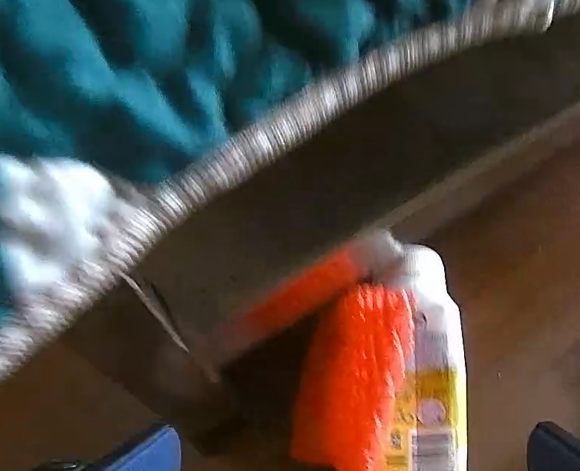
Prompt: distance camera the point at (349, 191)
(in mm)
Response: 232

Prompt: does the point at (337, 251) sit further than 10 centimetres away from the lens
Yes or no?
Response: Yes.

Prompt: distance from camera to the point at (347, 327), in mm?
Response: 248

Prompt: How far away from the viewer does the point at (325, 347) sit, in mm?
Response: 254

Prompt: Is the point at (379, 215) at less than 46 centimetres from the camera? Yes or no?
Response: Yes.

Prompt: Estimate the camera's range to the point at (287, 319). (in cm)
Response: 23.3

